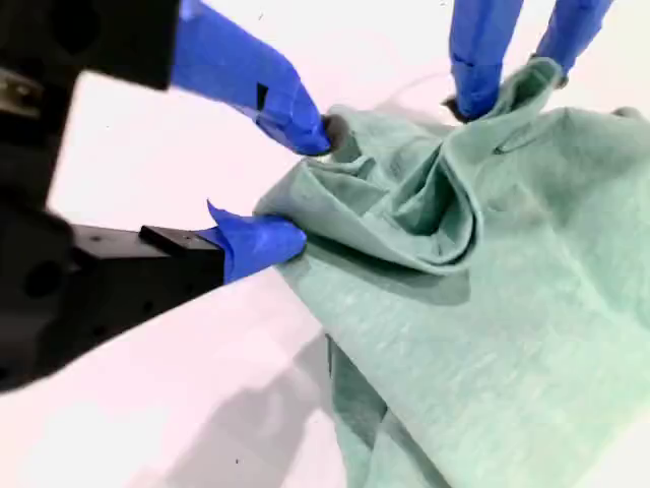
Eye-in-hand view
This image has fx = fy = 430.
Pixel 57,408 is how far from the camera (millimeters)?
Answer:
235 millimetres.
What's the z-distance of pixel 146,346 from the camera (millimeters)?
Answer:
240 millimetres.
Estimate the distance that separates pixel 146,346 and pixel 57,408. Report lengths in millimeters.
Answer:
55 millimetres.
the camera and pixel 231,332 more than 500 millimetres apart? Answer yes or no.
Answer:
No.
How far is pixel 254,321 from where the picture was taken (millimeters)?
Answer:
225 millimetres.
